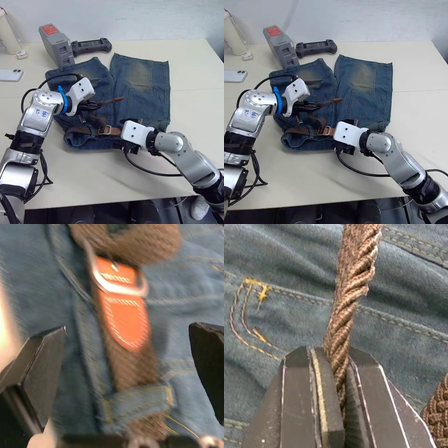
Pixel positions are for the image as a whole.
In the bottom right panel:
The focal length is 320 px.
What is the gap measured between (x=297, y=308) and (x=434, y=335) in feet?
0.218

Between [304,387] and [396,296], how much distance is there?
0.096 m

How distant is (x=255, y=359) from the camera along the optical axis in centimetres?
14.5

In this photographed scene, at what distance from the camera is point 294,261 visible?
0.563 feet

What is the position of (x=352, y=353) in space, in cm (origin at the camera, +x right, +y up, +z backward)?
(0.4, -0.5, -8.3)

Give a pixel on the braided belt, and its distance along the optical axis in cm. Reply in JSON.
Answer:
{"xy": [354, 272], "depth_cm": 8.2}

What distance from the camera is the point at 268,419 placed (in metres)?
0.063

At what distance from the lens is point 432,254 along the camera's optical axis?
16.8 centimetres

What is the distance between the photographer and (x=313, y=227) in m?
0.180

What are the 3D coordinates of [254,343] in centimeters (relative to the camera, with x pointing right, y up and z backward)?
(-3.9, -0.4, -15.0)

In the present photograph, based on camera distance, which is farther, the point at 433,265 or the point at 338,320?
the point at 433,265

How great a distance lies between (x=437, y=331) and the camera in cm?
14.0

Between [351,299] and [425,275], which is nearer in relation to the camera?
[351,299]

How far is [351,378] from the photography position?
75mm

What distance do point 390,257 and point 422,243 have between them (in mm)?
22

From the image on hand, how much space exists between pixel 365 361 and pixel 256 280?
4.28 inches

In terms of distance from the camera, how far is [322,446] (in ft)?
0.202
